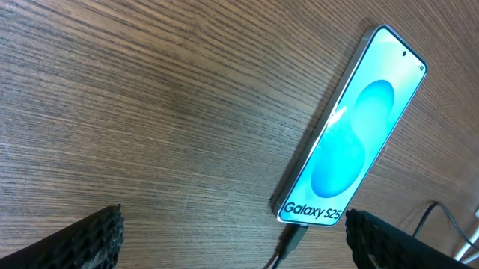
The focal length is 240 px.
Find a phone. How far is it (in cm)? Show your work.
Position in the image: (386, 69)
Opposite edges: (304, 224), (402, 40)
Span in pixels = sqrt((402 - 304)**2 + (224 - 40)**2) = 208 px
Physical span ~ 14.5 cm
Distance from the camera = focal length * physical span / span in pixels = 240 * 14.5 / 208 = 16.7 cm
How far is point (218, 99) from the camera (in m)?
0.127
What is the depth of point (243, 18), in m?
0.117
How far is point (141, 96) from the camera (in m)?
0.110
